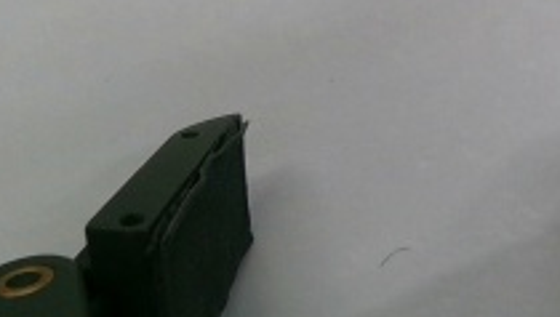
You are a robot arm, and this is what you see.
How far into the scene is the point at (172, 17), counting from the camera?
0.133 m
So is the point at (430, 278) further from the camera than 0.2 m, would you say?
nope
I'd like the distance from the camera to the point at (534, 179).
0.104 m
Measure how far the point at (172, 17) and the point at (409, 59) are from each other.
0.054 m
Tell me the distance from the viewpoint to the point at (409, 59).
0.119 m
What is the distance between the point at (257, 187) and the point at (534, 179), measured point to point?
0.053 m
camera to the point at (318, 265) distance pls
0.104 m
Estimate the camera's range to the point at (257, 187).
0.113 m
